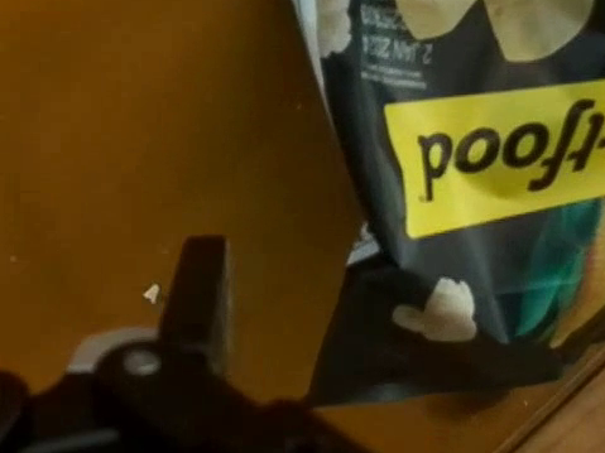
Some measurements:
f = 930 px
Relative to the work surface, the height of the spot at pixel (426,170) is 3.3 cm.
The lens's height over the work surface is 18.4 cm.
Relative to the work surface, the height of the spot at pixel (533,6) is 3.3 cm.
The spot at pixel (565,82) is 3.7 cm above the work surface.
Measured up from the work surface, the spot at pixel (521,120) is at 3.6 cm.
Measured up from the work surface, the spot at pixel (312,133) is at 0.0 cm.
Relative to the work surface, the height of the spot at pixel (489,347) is 3.9 cm.
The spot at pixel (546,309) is 4.1 cm above the work surface.
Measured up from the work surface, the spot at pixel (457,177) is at 3.4 cm.
